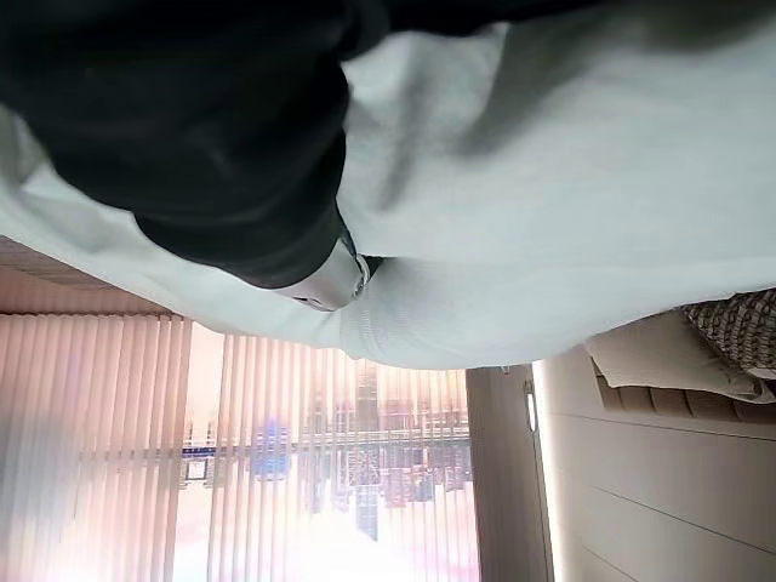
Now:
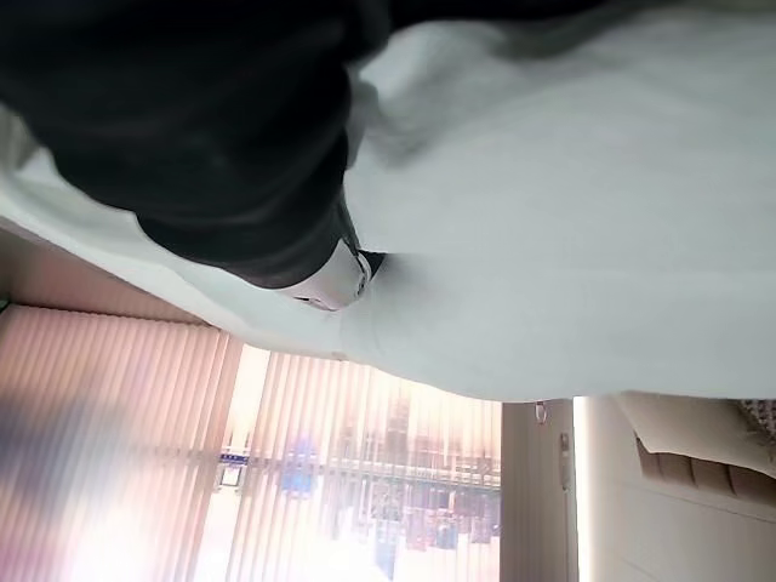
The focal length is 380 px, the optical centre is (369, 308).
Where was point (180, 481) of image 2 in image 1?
[140, 484]
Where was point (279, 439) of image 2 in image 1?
[246, 424]
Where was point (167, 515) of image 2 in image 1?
[132, 522]
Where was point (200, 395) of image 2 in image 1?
[150, 390]
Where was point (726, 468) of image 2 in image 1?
[684, 393]
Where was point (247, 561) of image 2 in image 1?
[228, 551]
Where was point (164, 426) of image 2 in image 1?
[112, 428]
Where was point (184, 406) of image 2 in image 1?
[133, 404]
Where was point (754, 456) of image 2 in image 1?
[713, 380]
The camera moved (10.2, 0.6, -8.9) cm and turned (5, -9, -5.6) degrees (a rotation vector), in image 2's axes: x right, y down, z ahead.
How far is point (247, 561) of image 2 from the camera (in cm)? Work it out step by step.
Match in image 1: (228, 551)
Lens distortion: small
Corrected for the turn = (228, 551) rotated by (-5, 9, 5.6) degrees = (262, 574)
Disparity in x = 262 - 247 = 15 px
Pixels from centre = 262 - 369 = -107 px
Depth = (focal length · move right - pixels from centre · move ahead) / disparity = (380 · 10.2 - (-107) · (-8.9)) / 15 = (3876 - 952.3) / 15 = 2923.7 / 15 = 194.9 cm
